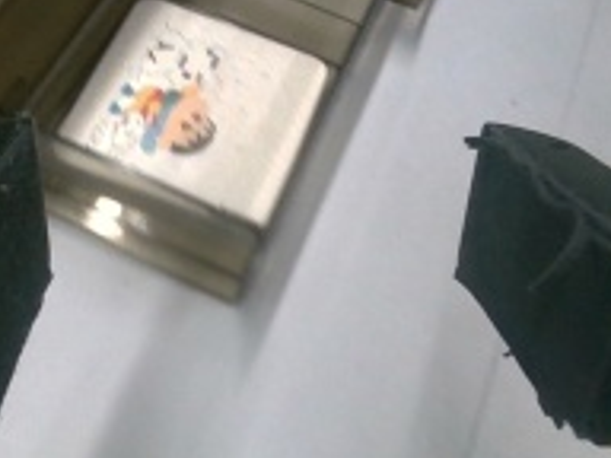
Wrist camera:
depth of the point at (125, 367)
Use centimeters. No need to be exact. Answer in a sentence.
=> The point at (125, 367) appears at a camera distance of 15 centimeters.
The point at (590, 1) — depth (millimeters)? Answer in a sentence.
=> Measured from the camera, the point at (590, 1) is 234 millimeters away.
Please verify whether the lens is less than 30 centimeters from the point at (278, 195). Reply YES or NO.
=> YES
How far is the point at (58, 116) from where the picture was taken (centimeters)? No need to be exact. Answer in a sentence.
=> Along the camera's viewing axis, the point at (58, 116) is 18 centimeters out.
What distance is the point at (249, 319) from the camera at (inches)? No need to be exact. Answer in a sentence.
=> The camera is separated from the point at (249, 319) by 6 inches.
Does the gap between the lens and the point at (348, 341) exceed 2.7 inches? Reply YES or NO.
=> YES
